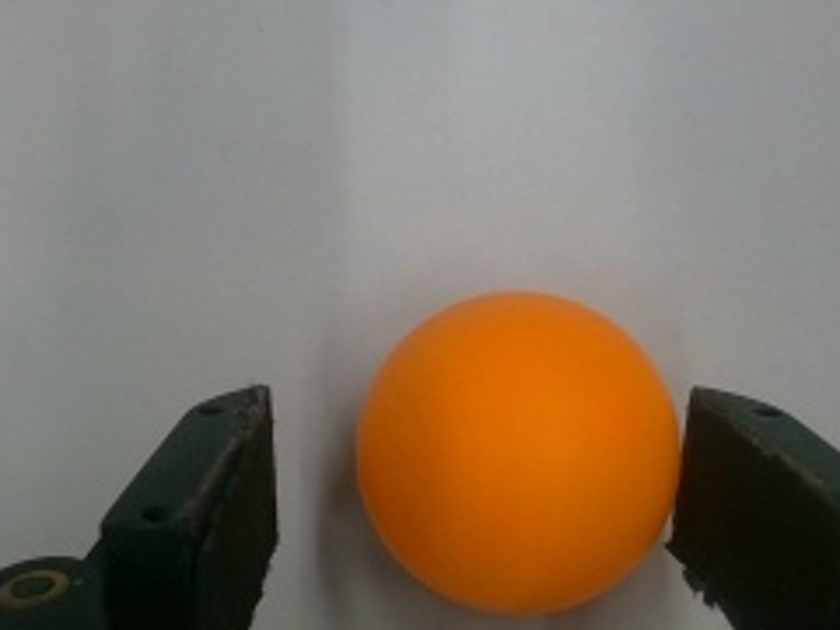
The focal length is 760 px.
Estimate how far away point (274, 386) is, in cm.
12.3
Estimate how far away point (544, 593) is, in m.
0.091
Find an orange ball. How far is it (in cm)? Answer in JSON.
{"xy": [519, 446], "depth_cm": 8.6}
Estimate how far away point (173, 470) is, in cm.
7.3
